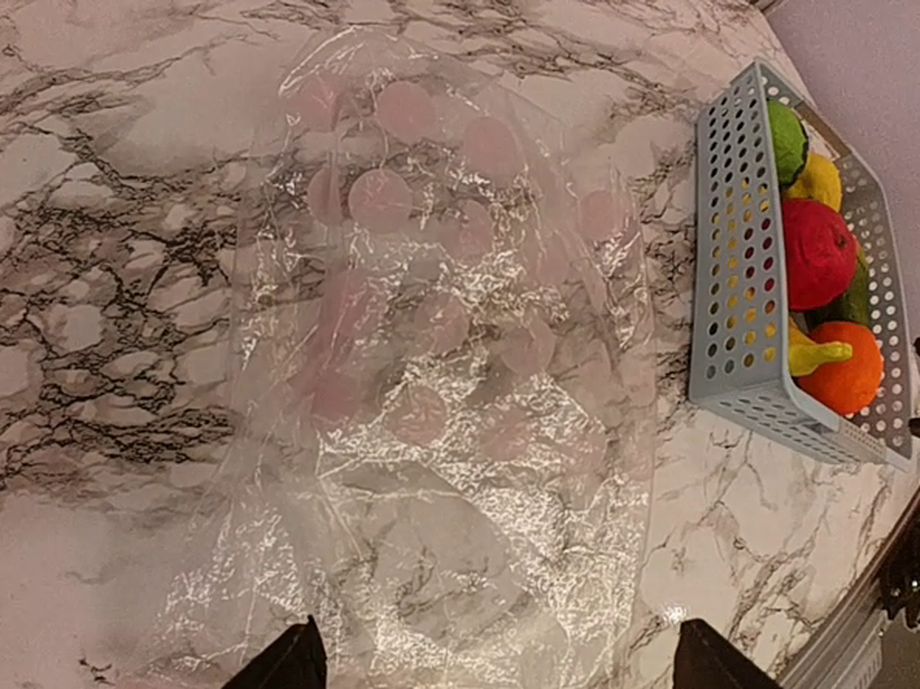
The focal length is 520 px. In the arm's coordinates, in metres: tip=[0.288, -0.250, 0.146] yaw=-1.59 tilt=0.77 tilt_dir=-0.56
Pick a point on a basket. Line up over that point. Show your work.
Basket: pixel (739, 363)
Spot straight below the gripper: (358, 564)
Error right in the image: about 0.202 m
Error up in the image: about 0.099 m
Image right, in the arm's axes = (cos(yaw), sin(yaw)) = (cos(-1.59), sin(-1.59)) = (-0.019, -1.000)
Image up, in the arm's axes = (-sin(yaw), cos(yaw)) = (1.000, -0.019)
Move = error right * image right + error up * image up = 0.202 * (-0.019, -1.000) + 0.099 * (1.000, -0.019) = (0.095, -0.204) m
Target = tip + move = (0.288, -0.250) + (0.095, -0.204) = (0.383, -0.454) m
Distance to move = sqrt(0.095^2 + (-0.204)^2) = 0.225 m
Lined up to begin with (within 0.02 m)? 0.225 >= 0.02, so no
